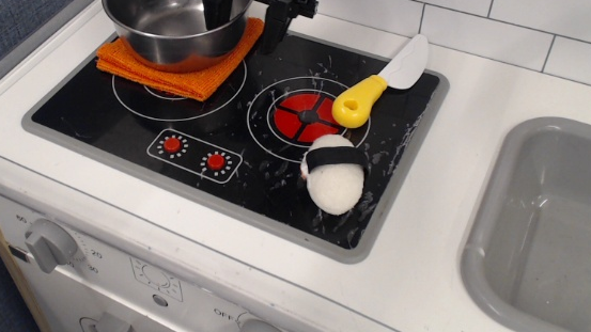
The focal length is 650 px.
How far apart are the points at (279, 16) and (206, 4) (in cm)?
5.9
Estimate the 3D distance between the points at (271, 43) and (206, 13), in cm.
5.6
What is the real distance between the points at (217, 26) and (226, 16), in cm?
1.6
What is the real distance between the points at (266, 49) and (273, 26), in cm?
2.2
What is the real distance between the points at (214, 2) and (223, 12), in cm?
2.2
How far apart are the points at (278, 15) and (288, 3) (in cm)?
1.3
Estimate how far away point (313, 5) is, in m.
0.47
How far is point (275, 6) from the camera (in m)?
0.47
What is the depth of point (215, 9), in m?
0.49
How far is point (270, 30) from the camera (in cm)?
48.3
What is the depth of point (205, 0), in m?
0.49
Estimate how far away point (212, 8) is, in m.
0.49
